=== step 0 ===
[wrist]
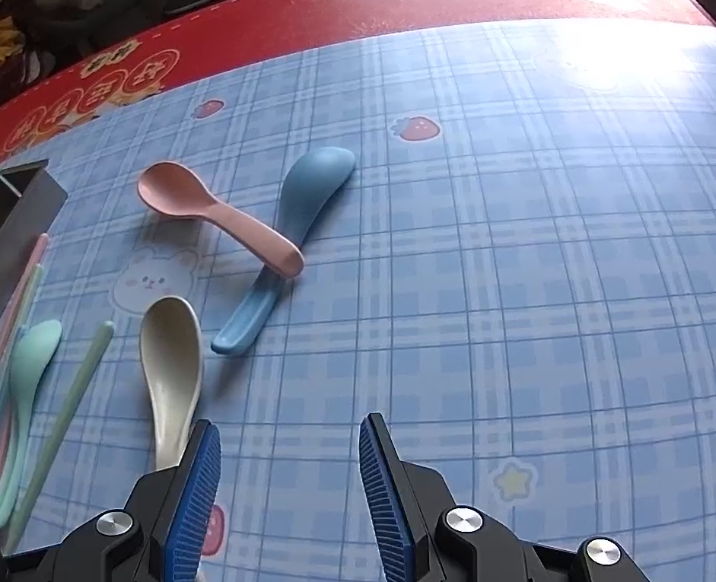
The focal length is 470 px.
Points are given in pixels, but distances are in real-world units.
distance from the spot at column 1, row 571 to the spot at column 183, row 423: 15.0 cm
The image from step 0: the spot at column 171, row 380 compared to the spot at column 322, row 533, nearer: the spot at column 322, row 533
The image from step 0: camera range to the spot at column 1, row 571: 4.8 cm
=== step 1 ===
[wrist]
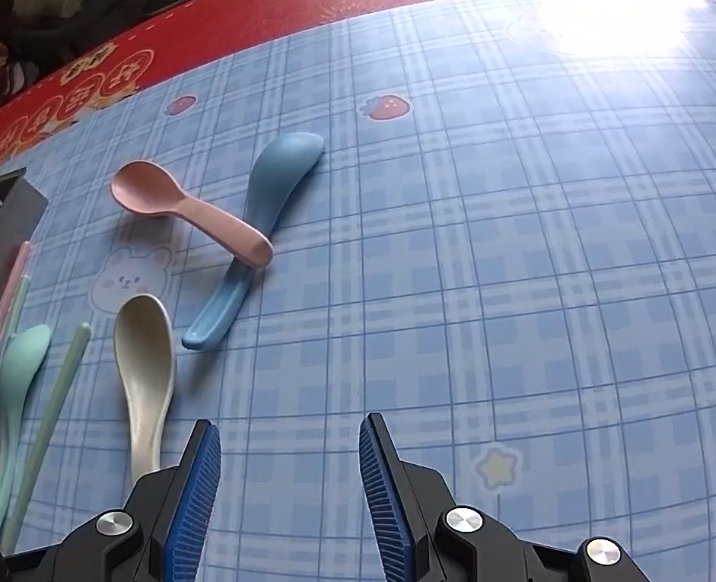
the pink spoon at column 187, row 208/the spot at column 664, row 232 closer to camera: the spot at column 664, row 232
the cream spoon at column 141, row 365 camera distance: 20.8 cm
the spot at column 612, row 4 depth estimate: 27.6 cm
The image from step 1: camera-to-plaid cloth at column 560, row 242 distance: 19.8 cm
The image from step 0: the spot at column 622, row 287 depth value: 19.8 cm
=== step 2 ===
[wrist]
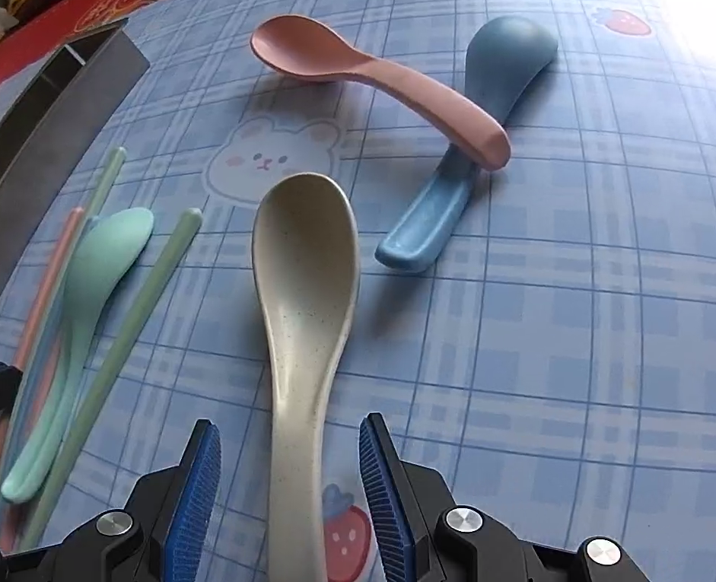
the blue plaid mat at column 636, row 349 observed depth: 12.0 cm
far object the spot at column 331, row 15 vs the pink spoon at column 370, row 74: the spot at column 331, row 15
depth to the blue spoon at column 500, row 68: 16.3 cm
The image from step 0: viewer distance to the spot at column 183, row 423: 19.6 cm
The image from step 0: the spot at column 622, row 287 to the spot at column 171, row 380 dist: 22.1 cm
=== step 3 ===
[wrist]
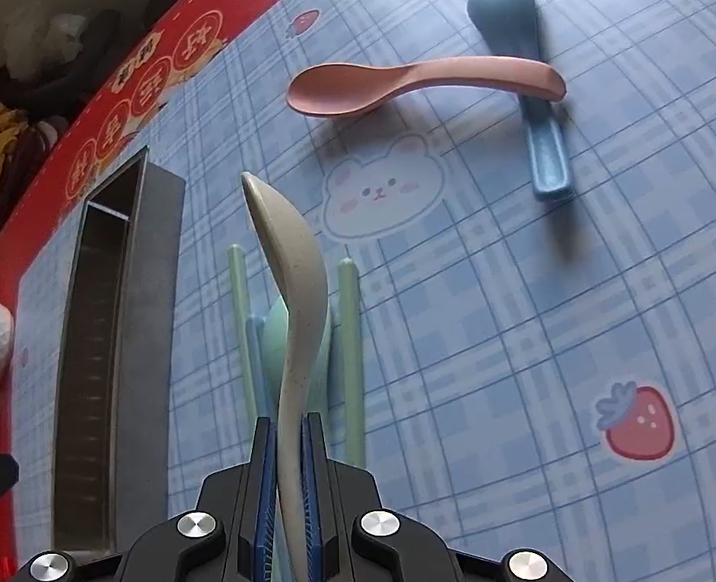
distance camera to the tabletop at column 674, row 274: 13.7 cm
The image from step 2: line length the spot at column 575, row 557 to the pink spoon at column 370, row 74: 16.9 cm
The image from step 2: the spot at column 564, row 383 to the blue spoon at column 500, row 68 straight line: 11.8 cm
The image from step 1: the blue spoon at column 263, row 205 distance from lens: 24.0 cm
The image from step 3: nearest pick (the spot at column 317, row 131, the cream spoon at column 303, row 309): the cream spoon at column 303, row 309
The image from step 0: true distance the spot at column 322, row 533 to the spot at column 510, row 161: 21.4 cm
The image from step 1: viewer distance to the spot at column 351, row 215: 23.6 cm
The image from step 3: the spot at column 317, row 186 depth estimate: 24.2 cm
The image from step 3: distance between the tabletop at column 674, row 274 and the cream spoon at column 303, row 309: 12.7 cm
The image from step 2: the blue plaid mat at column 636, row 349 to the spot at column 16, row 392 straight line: 25.4 cm
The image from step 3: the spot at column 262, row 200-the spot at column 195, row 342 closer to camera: the spot at column 262, row 200
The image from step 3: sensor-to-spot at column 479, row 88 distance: 20.3 cm
